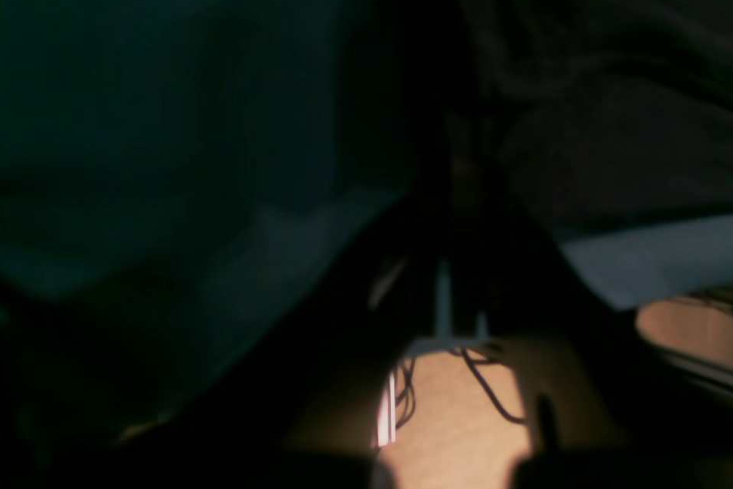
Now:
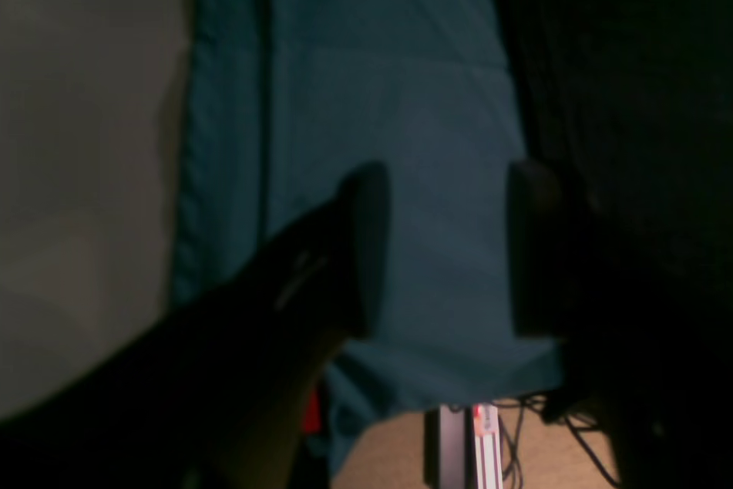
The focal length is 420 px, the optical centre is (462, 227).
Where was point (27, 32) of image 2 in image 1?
out of view
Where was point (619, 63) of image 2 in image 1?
out of view
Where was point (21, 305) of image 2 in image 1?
out of view
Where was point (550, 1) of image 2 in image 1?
out of view
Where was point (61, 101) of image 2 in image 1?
out of view
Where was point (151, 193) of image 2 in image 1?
out of view
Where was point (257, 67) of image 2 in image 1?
out of view
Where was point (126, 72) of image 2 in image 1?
out of view
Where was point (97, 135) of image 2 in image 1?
out of view
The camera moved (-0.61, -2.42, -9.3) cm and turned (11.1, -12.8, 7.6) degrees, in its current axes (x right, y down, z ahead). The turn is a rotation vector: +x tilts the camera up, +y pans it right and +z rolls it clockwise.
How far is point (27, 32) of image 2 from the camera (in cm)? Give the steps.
Match in image 1: out of view, so can't triangulate
Estimated depth ≈ 17.1 cm
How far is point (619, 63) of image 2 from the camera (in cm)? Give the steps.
Match in image 1: out of view, so can't triangulate
Estimated depth ≈ 27.8 cm
